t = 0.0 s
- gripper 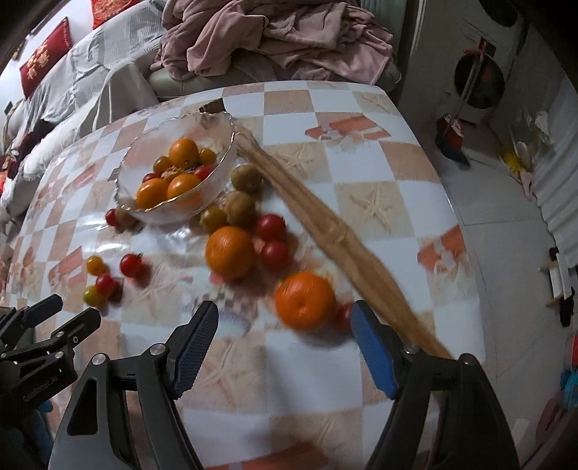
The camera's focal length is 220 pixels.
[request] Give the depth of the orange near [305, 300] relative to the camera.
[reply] From where the picture was taken, the orange near [305, 300] is about 4.9 in away.
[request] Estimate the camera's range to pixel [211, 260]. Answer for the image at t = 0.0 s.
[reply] Pixel [211, 260] is at a depth of 5.7 in.
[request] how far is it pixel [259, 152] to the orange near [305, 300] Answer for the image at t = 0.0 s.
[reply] The estimated distance from the orange near [305, 300] to pixel [259, 152] is 6.1 in.
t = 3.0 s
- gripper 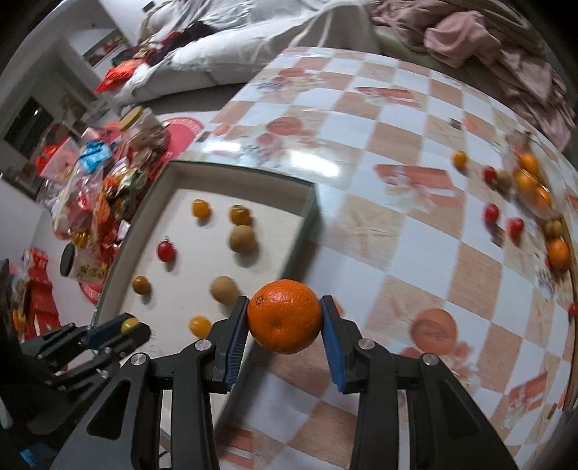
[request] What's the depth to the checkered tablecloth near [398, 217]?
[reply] The checkered tablecloth near [398, 217] appears at a camera distance of 7.7 in.
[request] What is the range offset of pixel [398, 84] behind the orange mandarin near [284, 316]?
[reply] Depth-wise, pixel [398, 84] exceeds the orange mandarin near [284, 316] by 6.4 in.
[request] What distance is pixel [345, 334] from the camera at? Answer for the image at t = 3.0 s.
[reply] Pixel [345, 334] has a depth from the camera of 3.3 in.
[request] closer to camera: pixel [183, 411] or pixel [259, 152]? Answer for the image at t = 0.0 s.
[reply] Comparing pixel [183, 411] and pixel [259, 152], the smaller distance from the camera belongs to pixel [183, 411].
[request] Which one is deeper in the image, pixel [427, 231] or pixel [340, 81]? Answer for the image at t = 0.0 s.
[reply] Checking pixel [340, 81] against pixel [427, 231], the farther from the camera turns out to be pixel [340, 81].
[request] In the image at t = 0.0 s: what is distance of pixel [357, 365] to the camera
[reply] Pixel [357, 365] sits 5.2 in from the camera.
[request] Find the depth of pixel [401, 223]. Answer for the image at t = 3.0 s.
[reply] From the lens, pixel [401, 223] is about 7.6 in away.
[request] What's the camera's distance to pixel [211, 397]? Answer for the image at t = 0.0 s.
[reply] From where the picture was taken, pixel [211, 397] is about 5.0 in away.
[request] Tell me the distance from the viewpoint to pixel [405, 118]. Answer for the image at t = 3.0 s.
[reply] From where the picture was taken, pixel [405, 118] is about 9.2 in away.
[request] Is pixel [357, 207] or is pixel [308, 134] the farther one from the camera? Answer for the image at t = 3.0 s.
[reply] From the camera's viewpoint, the farther of pixel [357, 207] and pixel [308, 134] is pixel [308, 134].
